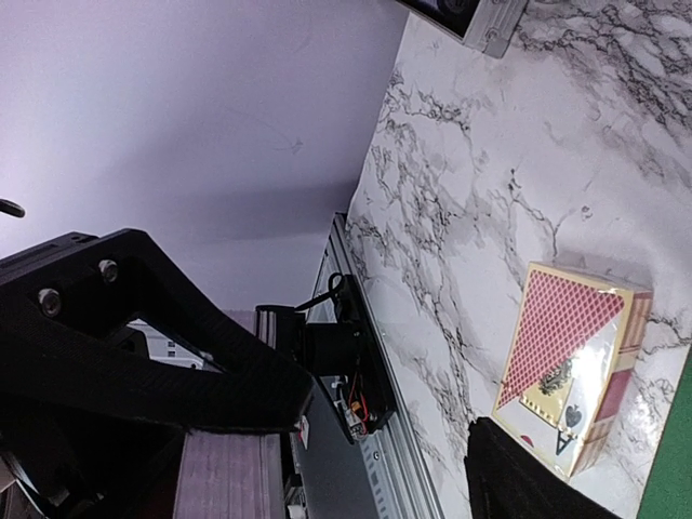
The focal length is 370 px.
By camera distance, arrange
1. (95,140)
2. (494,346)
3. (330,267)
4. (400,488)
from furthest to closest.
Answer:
(330,267) → (95,140) → (400,488) → (494,346)

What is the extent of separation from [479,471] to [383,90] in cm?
46.9

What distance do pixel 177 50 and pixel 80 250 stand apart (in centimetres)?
38.9

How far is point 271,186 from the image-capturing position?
0.524 m

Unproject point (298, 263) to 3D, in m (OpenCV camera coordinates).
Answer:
(-0.066, 0.011, 0.638)

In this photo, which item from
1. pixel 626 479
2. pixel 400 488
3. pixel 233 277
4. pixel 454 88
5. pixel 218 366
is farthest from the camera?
pixel 233 277

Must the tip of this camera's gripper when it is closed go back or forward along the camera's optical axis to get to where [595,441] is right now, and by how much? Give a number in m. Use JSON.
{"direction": "forward", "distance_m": 0.033}

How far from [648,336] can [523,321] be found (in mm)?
67

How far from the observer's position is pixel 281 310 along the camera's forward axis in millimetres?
386

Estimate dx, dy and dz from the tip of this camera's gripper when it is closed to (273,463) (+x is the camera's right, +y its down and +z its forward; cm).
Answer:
(-1.3, -1.5, -3.4)

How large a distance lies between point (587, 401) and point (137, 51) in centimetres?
51.1

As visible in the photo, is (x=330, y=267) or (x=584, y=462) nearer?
(x=584, y=462)

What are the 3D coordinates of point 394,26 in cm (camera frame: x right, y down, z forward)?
(7.1, -28.8, 40.2)

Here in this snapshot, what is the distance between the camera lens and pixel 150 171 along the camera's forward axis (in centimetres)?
46.2

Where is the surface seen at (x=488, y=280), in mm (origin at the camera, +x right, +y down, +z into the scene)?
(100, 16, 234)

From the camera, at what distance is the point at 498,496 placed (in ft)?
0.230

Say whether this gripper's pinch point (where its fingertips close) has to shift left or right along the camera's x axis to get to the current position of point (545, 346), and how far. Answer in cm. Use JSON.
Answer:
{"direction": "right", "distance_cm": 10.0}

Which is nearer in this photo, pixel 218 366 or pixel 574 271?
pixel 218 366

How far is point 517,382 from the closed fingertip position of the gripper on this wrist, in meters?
0.123

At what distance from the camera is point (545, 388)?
153mm

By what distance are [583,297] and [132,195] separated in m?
0.537

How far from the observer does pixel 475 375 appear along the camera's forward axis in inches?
9.30

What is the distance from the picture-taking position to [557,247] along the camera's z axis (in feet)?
0.582

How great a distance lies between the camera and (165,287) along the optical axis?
0.297 feet

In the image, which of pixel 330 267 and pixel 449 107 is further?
pixel 330 267

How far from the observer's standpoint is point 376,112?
47.8 cm

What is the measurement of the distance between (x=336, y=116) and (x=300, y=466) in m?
0.680
